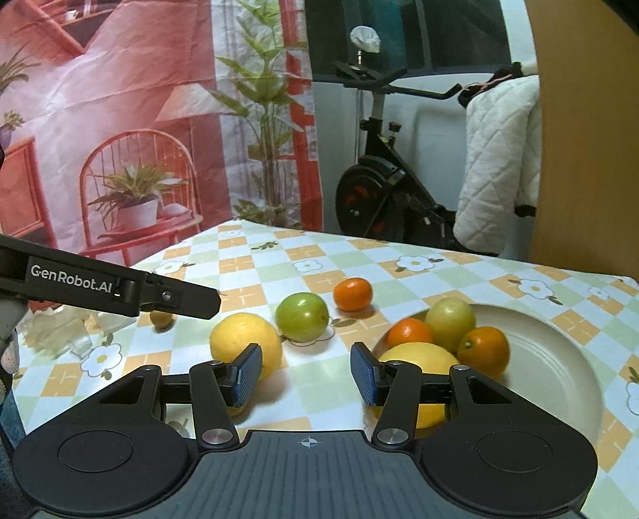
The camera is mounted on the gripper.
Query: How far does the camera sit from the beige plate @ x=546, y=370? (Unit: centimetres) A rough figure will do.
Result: around 18 cm
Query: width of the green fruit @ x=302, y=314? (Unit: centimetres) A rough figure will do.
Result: around 5 cm
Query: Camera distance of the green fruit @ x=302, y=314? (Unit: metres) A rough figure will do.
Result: around 0.26 m
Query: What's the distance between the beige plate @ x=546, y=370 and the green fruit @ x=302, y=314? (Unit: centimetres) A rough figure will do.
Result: around 23 cm
